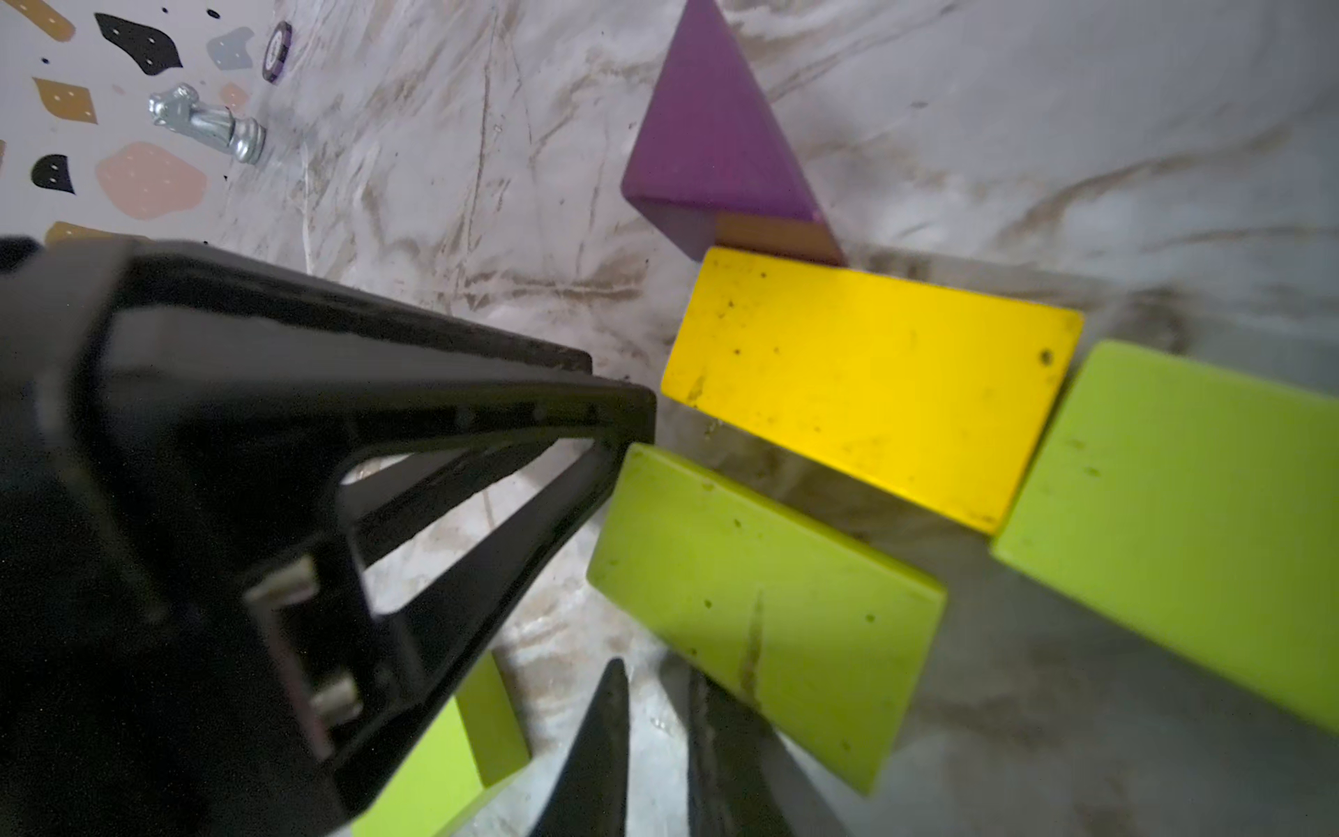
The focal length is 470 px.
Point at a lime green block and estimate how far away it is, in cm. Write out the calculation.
Pixel: (792, 612)
Opposite edges: (598, 542), (912, 691)
Apparent size = √((912 − 598)² + (691 − 542)²) = 348 px
Real size ≈ 5.8 cm
Depth = focal length × real size / apparent size = 470 × 5.8 / 348 = 7.8 cm
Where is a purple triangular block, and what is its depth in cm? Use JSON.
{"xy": [713, 178], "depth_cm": 7.7}
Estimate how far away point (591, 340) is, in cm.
12.8
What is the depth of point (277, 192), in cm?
29.1
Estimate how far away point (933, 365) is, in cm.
6.9
